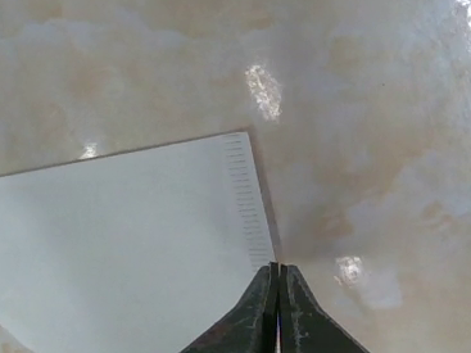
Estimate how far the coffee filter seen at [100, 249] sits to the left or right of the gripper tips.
left: 2.3 inches

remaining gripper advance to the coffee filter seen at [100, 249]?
0.6 inches

